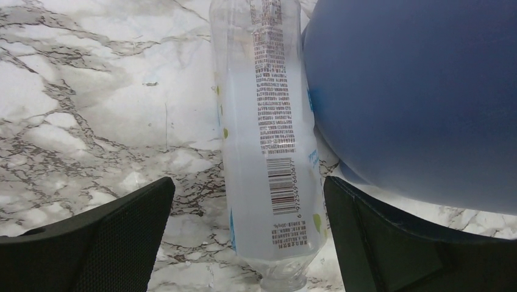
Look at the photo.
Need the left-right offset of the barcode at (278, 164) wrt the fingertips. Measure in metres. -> It's 0.017m right.
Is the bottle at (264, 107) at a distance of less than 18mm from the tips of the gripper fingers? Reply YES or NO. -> NO.
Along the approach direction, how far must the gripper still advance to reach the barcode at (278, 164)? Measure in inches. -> About 0.3in.
